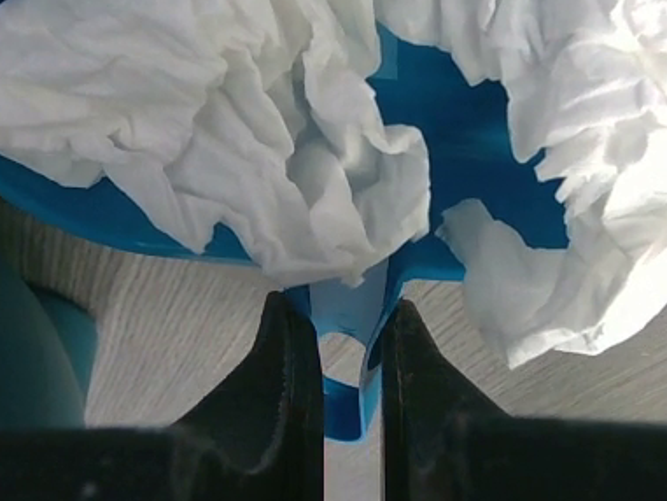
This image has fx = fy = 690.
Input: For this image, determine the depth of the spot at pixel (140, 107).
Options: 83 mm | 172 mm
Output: 83 mm
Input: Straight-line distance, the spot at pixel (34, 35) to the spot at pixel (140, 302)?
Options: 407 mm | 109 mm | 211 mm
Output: 109 mm
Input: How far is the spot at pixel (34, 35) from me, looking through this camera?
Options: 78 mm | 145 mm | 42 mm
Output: 78 mm
